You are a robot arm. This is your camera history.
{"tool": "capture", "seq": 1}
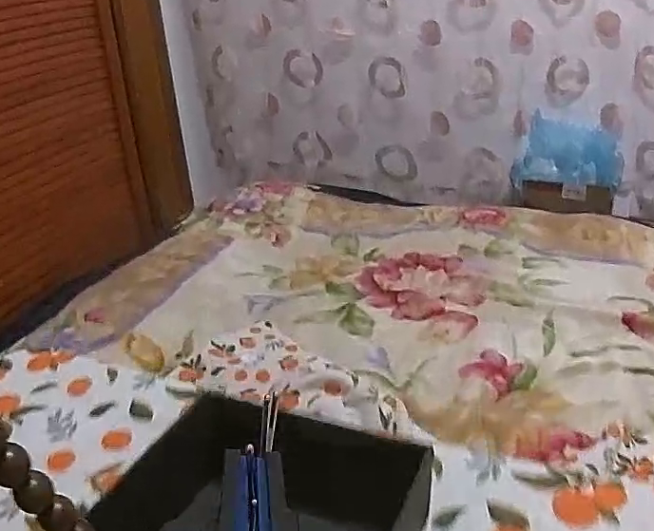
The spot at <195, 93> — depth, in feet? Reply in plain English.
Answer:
Relative to the camera, the spot at <195, 93> sits at a depth of 7.5 feet.
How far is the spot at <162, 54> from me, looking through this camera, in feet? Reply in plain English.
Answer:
Measured from the camera, the spot at <162, 54> is 7.1 feet away.
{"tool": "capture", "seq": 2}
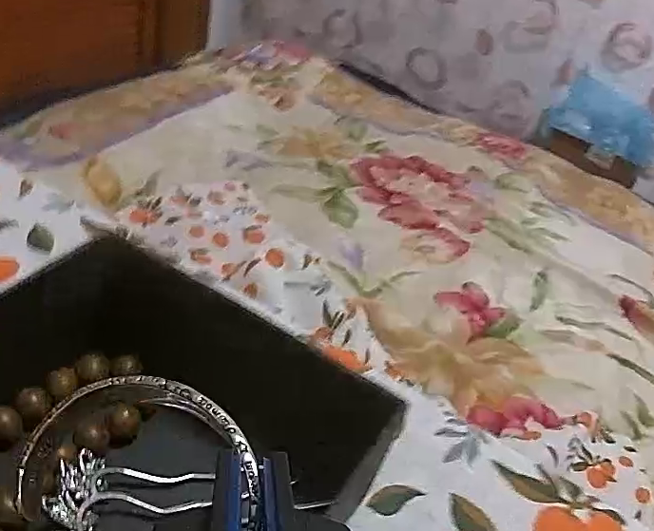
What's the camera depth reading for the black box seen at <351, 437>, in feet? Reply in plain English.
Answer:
The distance from the camera to the black box seen at <351, 437> is 0.6 feet.
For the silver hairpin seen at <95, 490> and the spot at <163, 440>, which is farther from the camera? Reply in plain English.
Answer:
Of the pair the silver hairpin seen at <95, 490> and the spot at <163, 440>, the one farther out is the spot at <163, 440>.
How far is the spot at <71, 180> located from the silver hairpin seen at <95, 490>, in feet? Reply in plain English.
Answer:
Measured point to point, the spot at <71, 180> and the silver hairpin seen at <95, 490> are 2.2 feet apart.
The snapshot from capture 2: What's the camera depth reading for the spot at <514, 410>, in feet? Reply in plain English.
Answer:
The depth of the spot at <514, 410> is 2.0 feet.
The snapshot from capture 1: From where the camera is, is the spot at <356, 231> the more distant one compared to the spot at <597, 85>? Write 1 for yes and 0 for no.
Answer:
0
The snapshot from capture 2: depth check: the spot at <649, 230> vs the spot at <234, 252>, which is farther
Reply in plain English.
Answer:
Between the spot at <649, 230> and the spot at <234, 252>, the more distant from the lens is the spot at <649, 230>.
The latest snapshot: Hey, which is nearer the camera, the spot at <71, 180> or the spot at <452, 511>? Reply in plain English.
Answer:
Looking at the spot at <71, 180> and the spot at <452, 511>, the camera sits closer to the spot at <452, 511>.
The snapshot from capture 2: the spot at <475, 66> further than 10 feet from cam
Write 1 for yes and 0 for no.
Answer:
0
